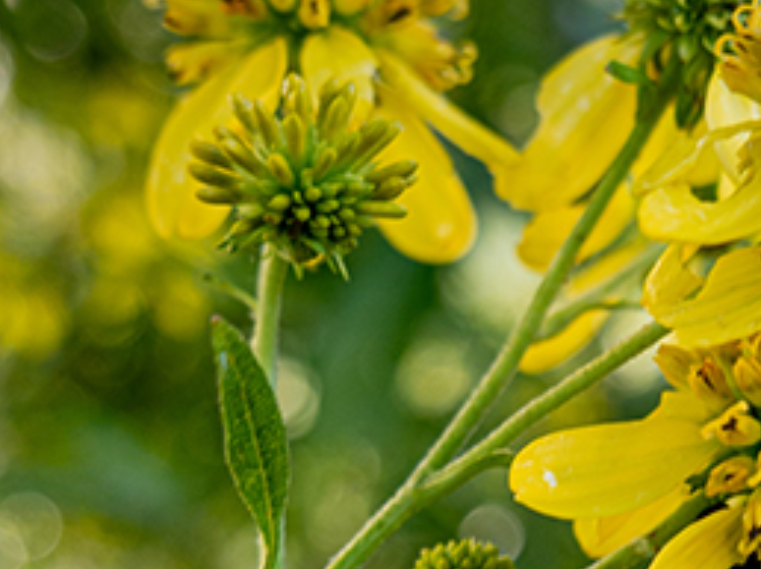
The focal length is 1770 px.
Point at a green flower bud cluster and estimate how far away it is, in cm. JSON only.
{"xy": [302, 175], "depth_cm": 17.5}
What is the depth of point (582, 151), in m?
0.199
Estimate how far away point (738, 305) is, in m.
0.168
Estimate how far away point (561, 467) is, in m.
0.169
